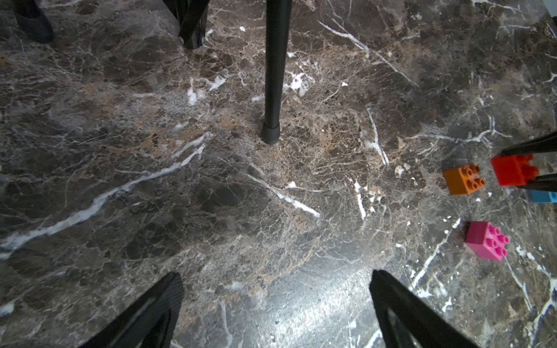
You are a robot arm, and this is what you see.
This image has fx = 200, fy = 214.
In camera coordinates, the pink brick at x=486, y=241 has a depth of 234 millimetres.
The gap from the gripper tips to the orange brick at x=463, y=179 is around 283 millimetres.
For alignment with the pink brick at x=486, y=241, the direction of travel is right.
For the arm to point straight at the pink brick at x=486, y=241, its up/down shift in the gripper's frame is 91 millimetres down.
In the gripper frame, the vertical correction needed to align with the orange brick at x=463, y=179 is 34 millimetres down.
